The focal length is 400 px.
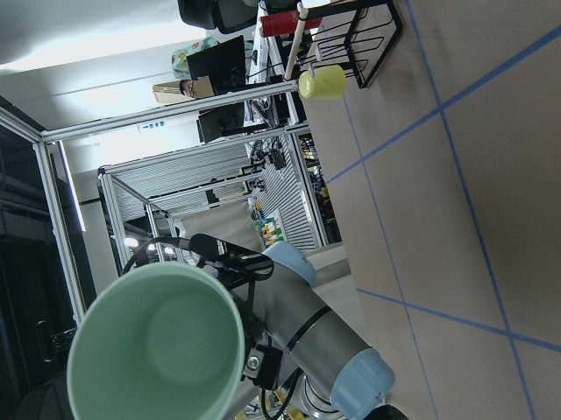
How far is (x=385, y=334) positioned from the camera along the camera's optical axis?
4.279 ft

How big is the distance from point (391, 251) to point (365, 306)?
43.3 cm

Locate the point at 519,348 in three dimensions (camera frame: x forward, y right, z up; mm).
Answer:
(664, 393, -231)

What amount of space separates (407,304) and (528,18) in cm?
75.7

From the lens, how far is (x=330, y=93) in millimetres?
886

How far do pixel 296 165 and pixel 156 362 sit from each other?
1.916 meters

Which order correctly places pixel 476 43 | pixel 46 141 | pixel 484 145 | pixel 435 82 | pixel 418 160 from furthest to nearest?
pixel 46 141, pixel 418 160, pixel 435 82, pixel 484 145, pixel 476 43

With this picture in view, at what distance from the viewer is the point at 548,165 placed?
0.510m

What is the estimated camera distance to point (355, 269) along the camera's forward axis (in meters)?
1.425

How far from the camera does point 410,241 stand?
37.27 inches

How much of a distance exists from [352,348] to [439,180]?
0.440 meters

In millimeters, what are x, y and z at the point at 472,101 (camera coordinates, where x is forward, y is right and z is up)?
(614, 292, 163)

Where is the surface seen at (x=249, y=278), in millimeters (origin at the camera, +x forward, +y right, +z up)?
(430, -33, -75)

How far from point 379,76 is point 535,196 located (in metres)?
0.447

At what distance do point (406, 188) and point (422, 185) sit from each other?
71 mm

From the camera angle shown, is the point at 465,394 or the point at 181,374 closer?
the point at 181,374

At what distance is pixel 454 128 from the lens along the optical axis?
67.6 centimetres

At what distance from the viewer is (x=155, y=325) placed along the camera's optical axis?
250 mm

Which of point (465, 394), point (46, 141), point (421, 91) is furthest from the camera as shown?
point (46, 141)

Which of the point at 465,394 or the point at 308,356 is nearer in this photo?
the point at 308,356

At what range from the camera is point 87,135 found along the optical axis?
1.457m

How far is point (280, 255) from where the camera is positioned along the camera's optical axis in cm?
51.9

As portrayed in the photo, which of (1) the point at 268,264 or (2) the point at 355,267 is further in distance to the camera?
(2) the point at 355,267
